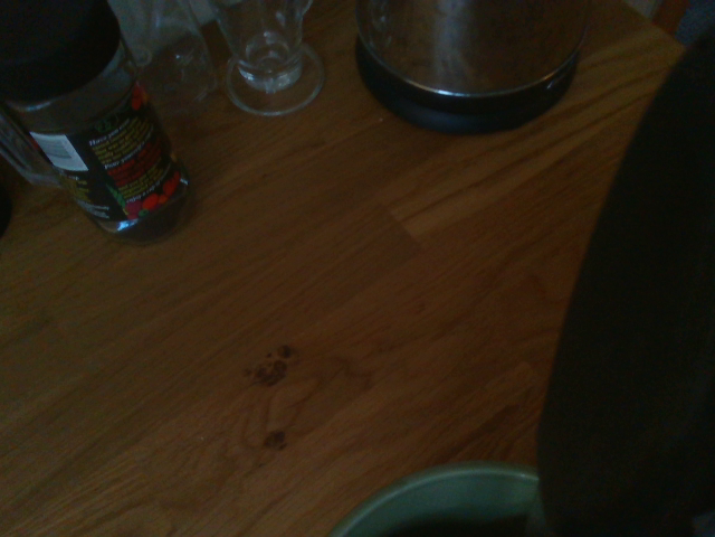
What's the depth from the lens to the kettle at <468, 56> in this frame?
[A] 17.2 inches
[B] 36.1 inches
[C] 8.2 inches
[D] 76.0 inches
A

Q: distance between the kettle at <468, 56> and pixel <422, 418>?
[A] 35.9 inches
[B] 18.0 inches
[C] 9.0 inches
C

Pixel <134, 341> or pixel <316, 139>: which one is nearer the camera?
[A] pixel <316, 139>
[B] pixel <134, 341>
B

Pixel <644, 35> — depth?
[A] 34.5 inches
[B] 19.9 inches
B

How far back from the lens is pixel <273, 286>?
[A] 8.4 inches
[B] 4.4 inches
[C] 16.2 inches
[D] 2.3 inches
C

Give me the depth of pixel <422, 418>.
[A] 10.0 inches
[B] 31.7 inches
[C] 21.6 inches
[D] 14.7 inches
D

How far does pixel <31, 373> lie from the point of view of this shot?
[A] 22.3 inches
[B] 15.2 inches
B

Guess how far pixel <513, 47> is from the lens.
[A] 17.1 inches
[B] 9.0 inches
A

